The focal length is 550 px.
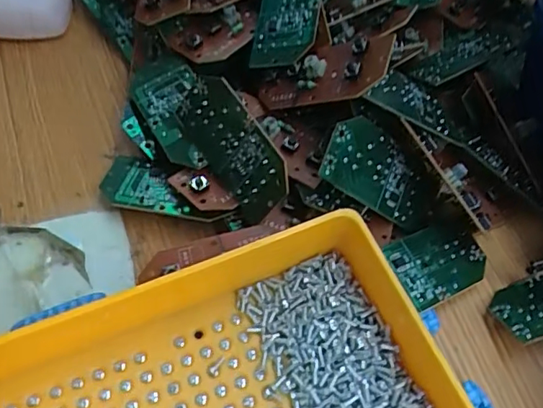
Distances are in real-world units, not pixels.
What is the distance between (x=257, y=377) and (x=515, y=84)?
19.4 cm

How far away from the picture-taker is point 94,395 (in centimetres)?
17.9

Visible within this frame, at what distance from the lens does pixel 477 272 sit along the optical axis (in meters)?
0.222

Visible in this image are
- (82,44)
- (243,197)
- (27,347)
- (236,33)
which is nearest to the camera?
(27,347)

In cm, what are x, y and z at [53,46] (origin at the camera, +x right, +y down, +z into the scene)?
(-11.4, -8.2, 28.5)

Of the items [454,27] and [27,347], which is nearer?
[27,347]

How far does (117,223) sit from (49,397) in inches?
2.97

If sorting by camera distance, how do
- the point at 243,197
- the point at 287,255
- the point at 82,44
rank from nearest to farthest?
the point at 287,255, the point at 243,197, the point at 82,44

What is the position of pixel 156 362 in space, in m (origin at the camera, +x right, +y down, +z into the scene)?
(-0.039, 0.054, 0.185)

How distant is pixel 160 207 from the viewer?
227 mm

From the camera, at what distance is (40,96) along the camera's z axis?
266mm

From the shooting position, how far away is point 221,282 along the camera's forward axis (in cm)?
18.6

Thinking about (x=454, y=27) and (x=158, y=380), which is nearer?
(x=158, y=380)

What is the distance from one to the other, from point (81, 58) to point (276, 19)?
0.104 m

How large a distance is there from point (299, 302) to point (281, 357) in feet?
0.065

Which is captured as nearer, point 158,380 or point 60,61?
point 158,380

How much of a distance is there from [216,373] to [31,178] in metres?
0.127

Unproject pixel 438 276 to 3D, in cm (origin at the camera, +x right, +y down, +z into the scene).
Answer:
(6.7, 2.9, 21.8)

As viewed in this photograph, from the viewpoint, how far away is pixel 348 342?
18.4 cm

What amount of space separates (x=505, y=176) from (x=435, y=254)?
50 mm

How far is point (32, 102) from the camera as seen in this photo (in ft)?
0.861

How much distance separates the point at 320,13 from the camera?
241 millimetres

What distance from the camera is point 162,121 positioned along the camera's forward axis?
0.236m
